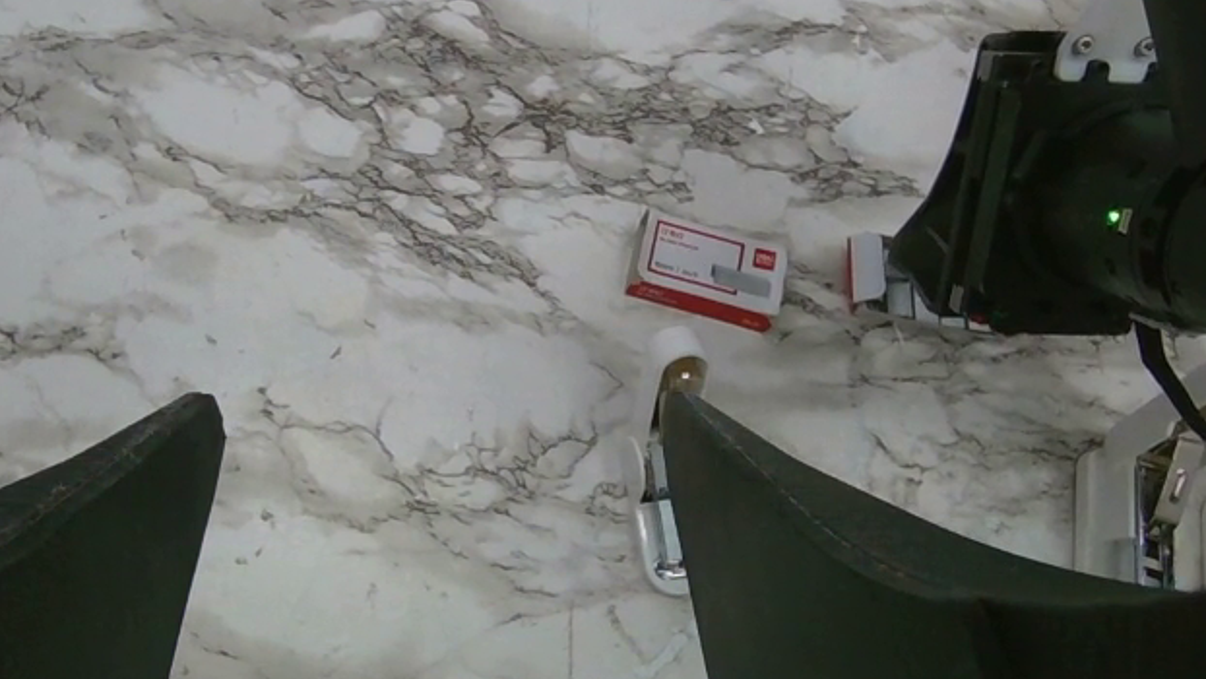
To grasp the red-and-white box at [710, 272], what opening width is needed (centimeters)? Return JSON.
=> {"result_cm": 3.9}
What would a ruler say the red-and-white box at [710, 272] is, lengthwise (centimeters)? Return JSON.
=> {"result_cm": 6.9}
